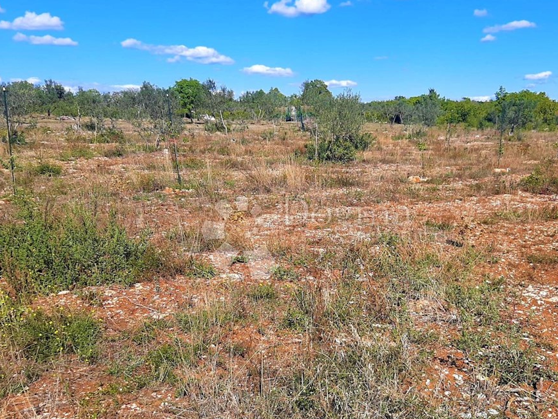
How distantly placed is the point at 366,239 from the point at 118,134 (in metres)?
15.9

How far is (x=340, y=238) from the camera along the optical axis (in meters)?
6.28

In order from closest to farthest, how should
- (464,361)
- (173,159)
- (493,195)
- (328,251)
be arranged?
(464,361) < (328,251) < (493,195) < (173,159)

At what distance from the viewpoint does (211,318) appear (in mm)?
3825

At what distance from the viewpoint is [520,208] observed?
8.10 meters

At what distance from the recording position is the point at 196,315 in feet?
12.8

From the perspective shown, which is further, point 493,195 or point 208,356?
point 493,195

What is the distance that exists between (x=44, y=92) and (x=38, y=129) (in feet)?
57.0

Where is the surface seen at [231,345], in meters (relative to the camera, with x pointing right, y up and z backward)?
(-0.38, -1.11, -3.39)

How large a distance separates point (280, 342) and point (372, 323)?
0.86 m

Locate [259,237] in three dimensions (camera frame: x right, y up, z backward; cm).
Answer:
(-29, -44, -659)

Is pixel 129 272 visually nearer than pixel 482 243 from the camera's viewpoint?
Yes

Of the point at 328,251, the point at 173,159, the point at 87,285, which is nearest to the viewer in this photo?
the point at 87,285

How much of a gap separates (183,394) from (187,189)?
7.33m

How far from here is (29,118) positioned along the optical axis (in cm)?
2479

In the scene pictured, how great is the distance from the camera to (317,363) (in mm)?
3065

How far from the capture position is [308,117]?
2201cm

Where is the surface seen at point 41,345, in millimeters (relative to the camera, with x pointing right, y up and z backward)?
(-1871, -1084, -3477)

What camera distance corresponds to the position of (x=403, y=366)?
3039mm

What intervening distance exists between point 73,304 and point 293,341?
2248 millimetres

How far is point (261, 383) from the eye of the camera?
2761 mm

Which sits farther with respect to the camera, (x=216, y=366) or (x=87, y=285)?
(x=87, y=285)

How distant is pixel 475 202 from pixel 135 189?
300 inches
